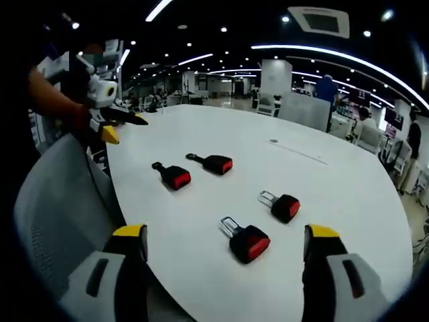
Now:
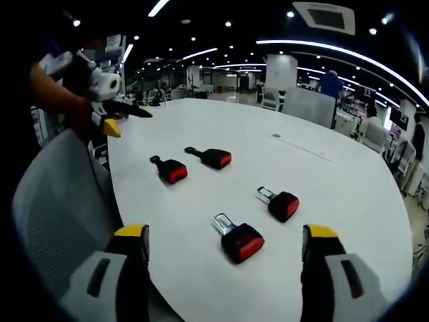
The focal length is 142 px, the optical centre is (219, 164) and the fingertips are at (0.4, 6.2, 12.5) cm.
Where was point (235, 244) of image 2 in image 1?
[244, 245]
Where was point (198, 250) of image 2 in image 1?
[207, 253]
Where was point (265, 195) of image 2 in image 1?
[267, 198]
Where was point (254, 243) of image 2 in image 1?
[261, 243]
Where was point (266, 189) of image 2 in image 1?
[268, 193]
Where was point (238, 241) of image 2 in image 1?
[246, 242]
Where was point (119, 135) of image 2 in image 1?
[118, 142]
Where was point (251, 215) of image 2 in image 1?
[254, 217]
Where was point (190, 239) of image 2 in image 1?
[198, 242]
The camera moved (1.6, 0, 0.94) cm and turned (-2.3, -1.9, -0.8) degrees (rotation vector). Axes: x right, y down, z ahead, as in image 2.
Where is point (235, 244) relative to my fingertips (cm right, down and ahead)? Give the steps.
Same point in image 1: (244, 245)
Lens distortion: too large to triangulate
Depth by eye ~ 16.4 cm
Right of the camera ~ 2.1 cm
Down from the camera ~ 10.5 cm
Offset = (right, down, depth) - fingertips = (2.1, 10.5, 16.4) - (0.4, 6.2, 12.5) = (1.7, 4.3, 3.9) cm
If I closed now, would that point be between the fingertips? no
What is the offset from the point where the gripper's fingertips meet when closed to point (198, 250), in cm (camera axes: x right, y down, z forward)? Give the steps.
Same point in image 1: (207, 253)
Lens distortion: large, but it has little effect on this depth
With the camera's turn undone = (207, 253) rotated by (2.3, 1.9, 0.8) degrees = (211, 245)
Parallax in x = 211 - 198 = 13 px
Pixels from centre = 211 - 219 = -8 px
Depth = (focal length * move right - pixels from centre * move ahead) / parallax = (142 * 1.6 - (-8) * 0.94) / 13 = (227.2 - (-7.52)) / 13 = 234.72 / 13 = 18.1 cm
Right of the camera ~ -3.0 cm
Down from the camera ~ 12.7 cm
Offset = (right, down, depth) - fingertips = (-3.0, 12.7, 18.1) - (0.4, 6.2, 12.5) = (-3.4, 6.5, 5.6) cm
If I closed now, would that point be between the fingertips? no
